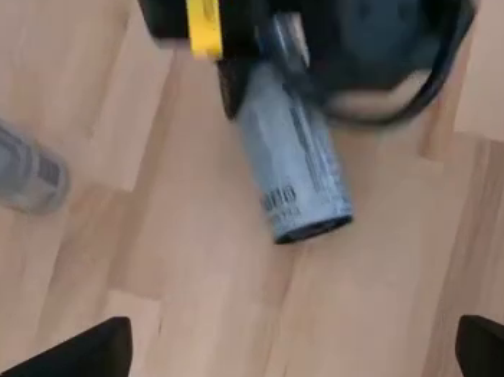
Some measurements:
How far ahead along the tool axis is the can at [291, 163] from the TCP, in millimeters? Use a full sentence. For the fingertips to be even with the can at [291, 163], the arm must advance 188 mm.
